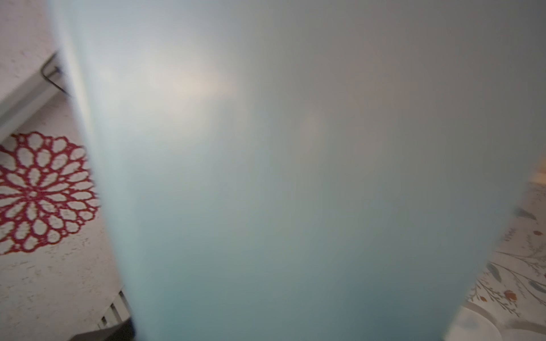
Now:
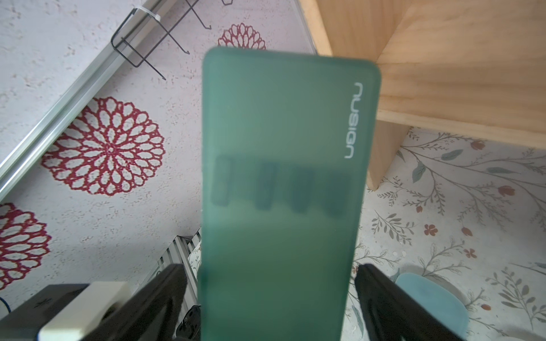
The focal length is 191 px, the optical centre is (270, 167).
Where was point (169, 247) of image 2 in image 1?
[114, 302]
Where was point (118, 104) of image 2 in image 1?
[45, 139]
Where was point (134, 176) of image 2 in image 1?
[66, 222]
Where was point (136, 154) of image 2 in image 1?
[69, 196]
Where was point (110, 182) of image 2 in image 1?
[30, 234]
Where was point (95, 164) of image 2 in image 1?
[8, 214]
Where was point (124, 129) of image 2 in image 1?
[54, 167]
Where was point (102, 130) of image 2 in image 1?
[21, 172]
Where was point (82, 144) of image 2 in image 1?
out of view
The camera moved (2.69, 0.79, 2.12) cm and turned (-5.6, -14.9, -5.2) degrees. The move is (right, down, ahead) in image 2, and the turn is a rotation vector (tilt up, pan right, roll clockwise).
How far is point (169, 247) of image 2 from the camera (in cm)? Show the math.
In image 1: (114, 302)
Lens distortion: small, but non-square pixels can throw off triangulation
Depth ≈ 58.9 cm
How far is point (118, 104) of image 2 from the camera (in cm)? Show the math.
In image 1: (45, 139)
Lens distortion: small
Corrected for the turn = (45, 139) rotated by (5.6, 14.9, 5.2) degrees = (138, 113)
Disparity in x = 138 - 118 = 20 px
Pixels from centre = 138 - 270 = -132 px
Depth = (focal length · move right - pixels from centre · move ahead) / disparity = (191 · 2.69 - (-132) · 2.12) / 20 = (513.79 - (-279.84)) / 20 = 793.63 / 20 = 39.7 cm
